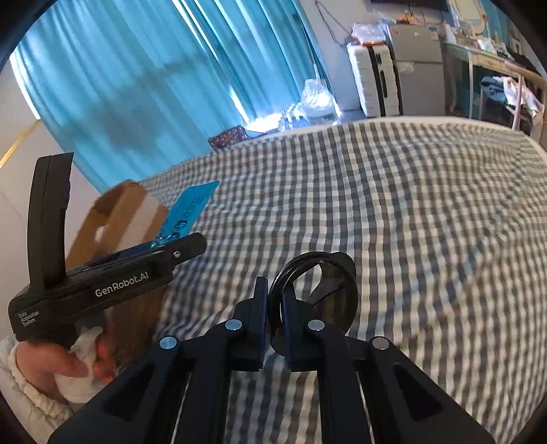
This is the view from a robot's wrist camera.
Point (119, 94) lies at roughly 71.4 centimetres from the camera.
Relative to the camera, point (288, 205) sits at a depth of 30.4 centimetres.
The picture puts point (375, 180) at a depth of 25.4 centimetres.
Weighing point (338, 350) against point (411, 284) for camera distance, the nearer is point (338, 350).
Seen from the camera, point (255, 103) lies at a depth of 183.4 centimetres.
